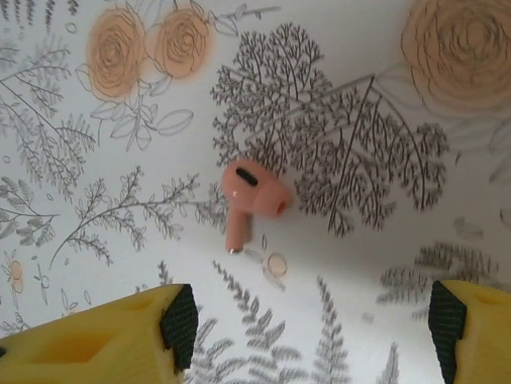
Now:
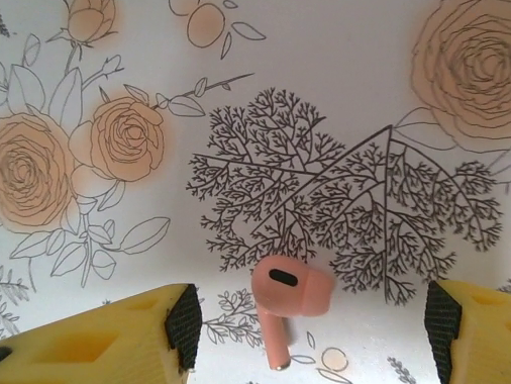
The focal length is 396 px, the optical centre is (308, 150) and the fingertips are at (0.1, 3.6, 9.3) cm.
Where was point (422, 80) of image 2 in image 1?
[411, 39]
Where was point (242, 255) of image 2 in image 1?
[234, 156]
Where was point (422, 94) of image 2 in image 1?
[407, 52]
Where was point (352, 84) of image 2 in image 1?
[352, 32]
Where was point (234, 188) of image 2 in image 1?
[242, 100]
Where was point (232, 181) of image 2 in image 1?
[242, 94]
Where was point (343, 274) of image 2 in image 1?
[301, 194]
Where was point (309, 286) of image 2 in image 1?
[264, 190]
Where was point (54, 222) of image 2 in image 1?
[121, 97]
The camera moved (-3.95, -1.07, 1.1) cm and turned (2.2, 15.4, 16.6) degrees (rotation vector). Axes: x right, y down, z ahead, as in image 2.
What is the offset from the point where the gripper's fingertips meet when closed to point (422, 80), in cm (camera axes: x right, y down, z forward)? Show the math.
In image 1: (411, 39)
Lens distortion: small
Without the rotation = (411, 39) rotated by (-2.2, -15.4, -16.6) degrees = (271, 48)
Disparity in x = 271 - 422 = -151 px
Pixels from centre = 271 - 308 = -37 px
Depth = (focal length · move right - pixels from centre · move ahead) / disparity = (396 · (-3.95) - (-37) · 1.1) / (-151) = (-1564.2 - (-40.7)) / (-151) = -1523.5 / (-151) = 10.1 cm
Right of the camera = (x - centre x) · depth / focal length = (422 - 308) · 10.1 / 396 = 2.9 cm
Down from the camera = (y - centre y) · depth / focal length = (80 - 150) · 10.1 / 396 = -1.8 cm
Offset = (right, down, depth) - fingertips = (2.9, -1.8, 10.1) - (0.1, 3.6, 9.3) = (2.8, -5.4, 0.8) cm
Between the fingers? no
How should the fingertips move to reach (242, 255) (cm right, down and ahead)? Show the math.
In image 1: (234, 156)
Lens distortion: small
Without the rotation = (234, 156) rotated by (-2.2, -15.4, -16.6) degrees = (124, 212)
Disparity in x = 124 - 242 = -118 px
Pixels from centre = 124 - 308 = -184 px
Depth = (focal length · move right - pixels from centre · move ahead) / disparity = (396 · (-3.95) - (-184) · 1.1) / (-118) = (-1564.2 - (-202.4)) / (-118) = -1361.8 / (-118) = 11.5 cm
Right of the camera = (x - centre x) · depth / focal length = (242 - 308) · 11.5 / 396 = -1.9 cm
Down from the camera = (y - centre y) · depth / focal length = (255 - 150) · 11.5 / 396 = 3.0 cm
Offset = (right, down, depth) - fingertips = (-1.9, 3.0, 11.5) - (0.1, 3.6, 9.3) = (-2.0, -0.6, 2.2) cm
Between the fingers? no
